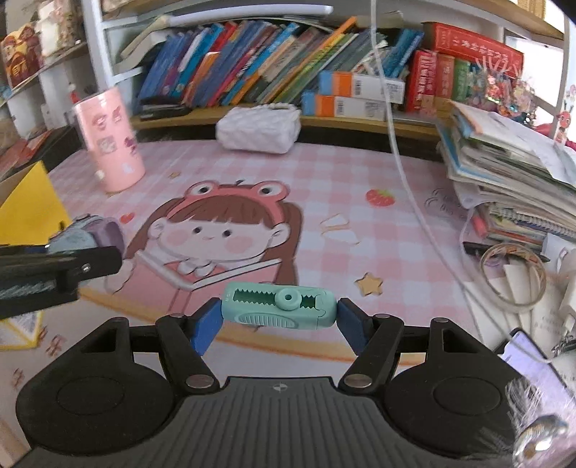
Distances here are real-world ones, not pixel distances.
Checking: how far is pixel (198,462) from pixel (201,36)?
604 mm

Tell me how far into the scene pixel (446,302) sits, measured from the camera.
206 mm

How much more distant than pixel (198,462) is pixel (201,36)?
380 mm

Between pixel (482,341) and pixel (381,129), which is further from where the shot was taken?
pixel (381,129)

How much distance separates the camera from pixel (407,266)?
241 mm

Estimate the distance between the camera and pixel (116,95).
298 mm

